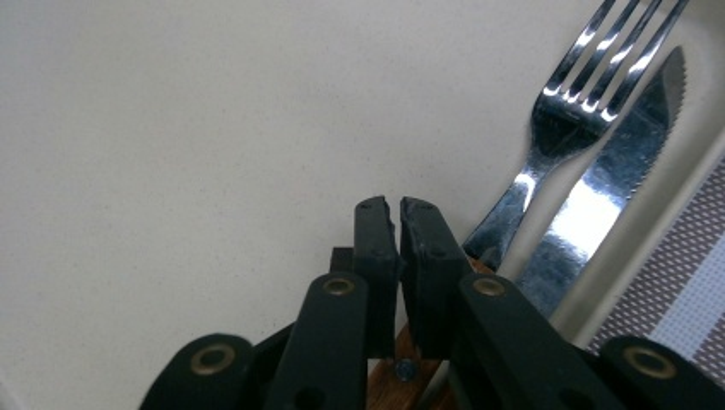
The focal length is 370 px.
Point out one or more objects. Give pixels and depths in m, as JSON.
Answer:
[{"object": "fork", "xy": [568, 103], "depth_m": 0.122}, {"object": "serrated knife", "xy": [616, 171], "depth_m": 0.113}]

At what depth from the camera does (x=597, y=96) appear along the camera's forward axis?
0.120m

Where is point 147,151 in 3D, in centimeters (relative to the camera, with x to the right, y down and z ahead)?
(-8.7, -2.2, 15.1)

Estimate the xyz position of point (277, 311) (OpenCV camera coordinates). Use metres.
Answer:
(-0.028, 0.036, 0.126)

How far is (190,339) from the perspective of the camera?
0.130 m

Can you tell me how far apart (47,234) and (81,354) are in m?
0.052

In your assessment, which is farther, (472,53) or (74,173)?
(74,173)

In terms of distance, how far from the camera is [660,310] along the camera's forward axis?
0.107 metres

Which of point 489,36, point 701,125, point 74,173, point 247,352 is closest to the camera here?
point 247,352

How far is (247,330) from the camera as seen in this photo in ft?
0.415

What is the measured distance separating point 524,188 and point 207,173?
114 millimetres

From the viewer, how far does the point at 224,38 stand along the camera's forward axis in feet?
0.512

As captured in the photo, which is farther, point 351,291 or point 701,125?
point 701,125

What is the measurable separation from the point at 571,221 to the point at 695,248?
0.120 ft

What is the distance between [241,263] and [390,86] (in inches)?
3.32

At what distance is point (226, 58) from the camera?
15.4cm

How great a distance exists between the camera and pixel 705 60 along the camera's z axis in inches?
4.58

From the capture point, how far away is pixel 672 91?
0.115 metres
